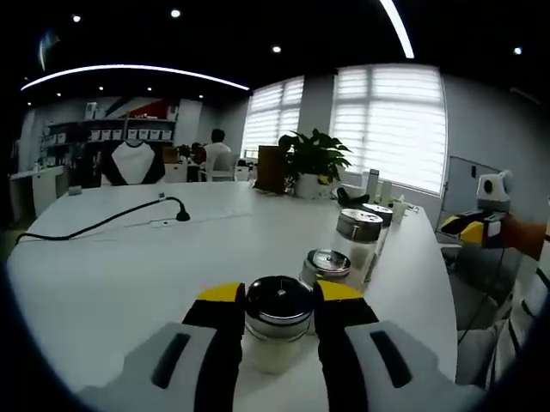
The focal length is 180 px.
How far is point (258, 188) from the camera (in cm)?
100.3
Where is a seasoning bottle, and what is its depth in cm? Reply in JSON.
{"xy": [357, 227], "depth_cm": 17.4}
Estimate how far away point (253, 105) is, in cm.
382.5
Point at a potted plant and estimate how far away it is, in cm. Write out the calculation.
Location: (314, 156)
Opposite edges: (286, 169), (344, 155)
Span in the image = √((344 − 286)² + (169 − 155)²) = 60 px
True span ≈ 30.3 cm
Distance from the camera = focal length × true span / span in the image = 180 × 30.3 / 60 = 90.9 cm
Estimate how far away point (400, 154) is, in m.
1.83
